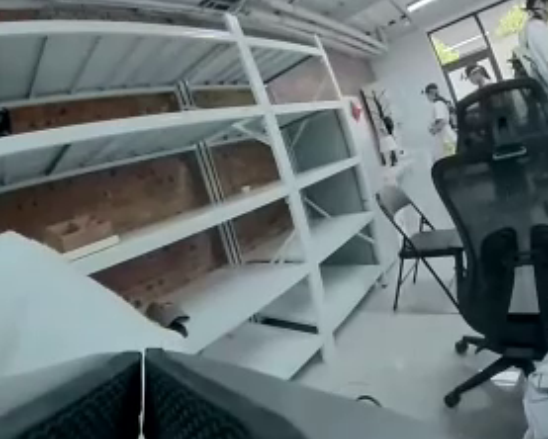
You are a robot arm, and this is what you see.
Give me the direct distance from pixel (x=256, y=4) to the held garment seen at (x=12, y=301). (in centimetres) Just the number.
298.3
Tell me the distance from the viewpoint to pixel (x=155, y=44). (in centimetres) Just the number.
118.3
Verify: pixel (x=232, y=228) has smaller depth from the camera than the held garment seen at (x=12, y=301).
no
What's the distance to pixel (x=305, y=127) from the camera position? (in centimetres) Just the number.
257.2
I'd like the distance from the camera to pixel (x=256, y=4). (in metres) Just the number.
2.382
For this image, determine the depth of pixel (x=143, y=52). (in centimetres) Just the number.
120.8
